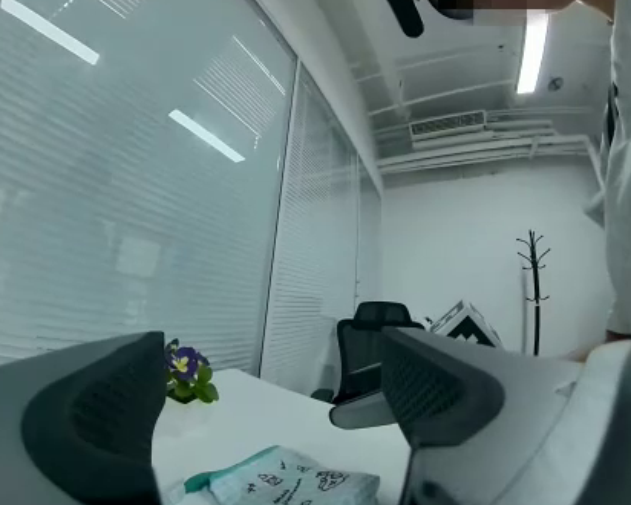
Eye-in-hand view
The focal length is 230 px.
### Determine whether the surface at <253, 378> is located at a distance greater than 0.4 m from the camera. Reply YES or NO.
YES

### Find the depth of the surface at <339, 14>.
1.51 m from the camera.

### Checking: how far is the surface at <137, 138> from the surface at <339, 14>?
It comes to 2.36 m.

### Quick one: depth of the surface at <405, 253>?
Roughly 2.79 m.

### What's the depth to the surface at <368, 118>?
The surface at <368, 118> sits about 2.55 m away.

### Guess how far the surface at <137, 138> is from the lens.
The surface at <137, 138> sits about 0.39 m away.

